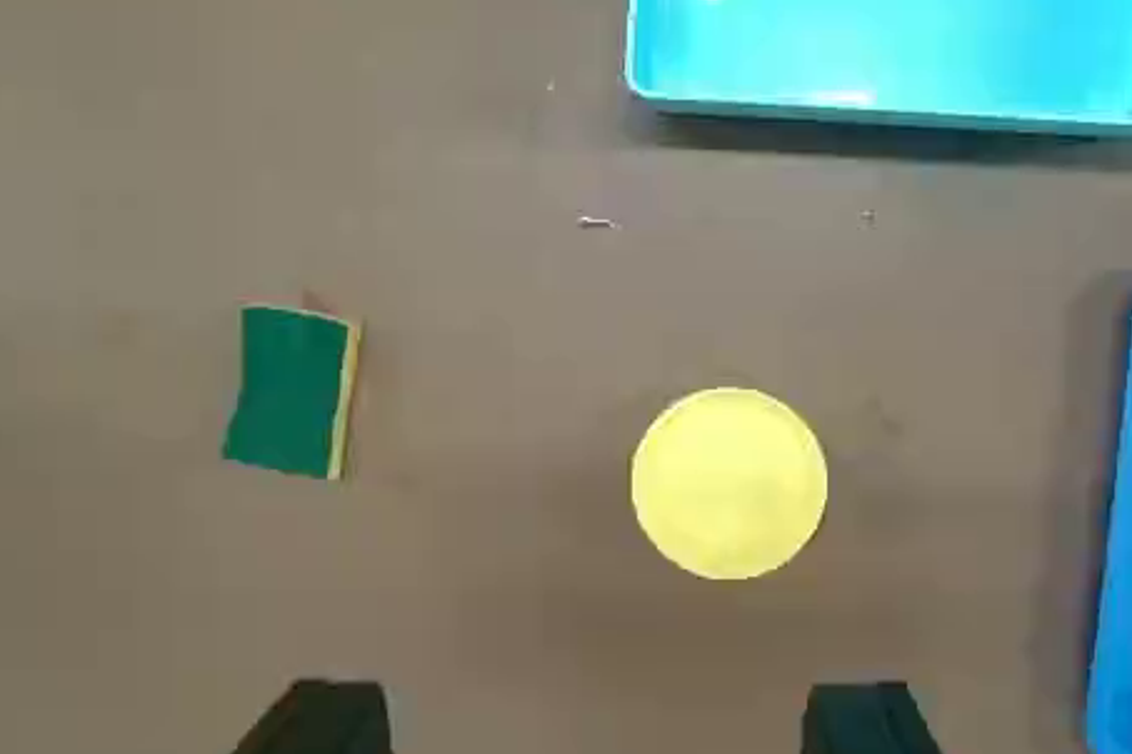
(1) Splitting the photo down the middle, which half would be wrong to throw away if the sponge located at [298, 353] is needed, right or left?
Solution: left
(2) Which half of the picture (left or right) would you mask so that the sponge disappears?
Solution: left
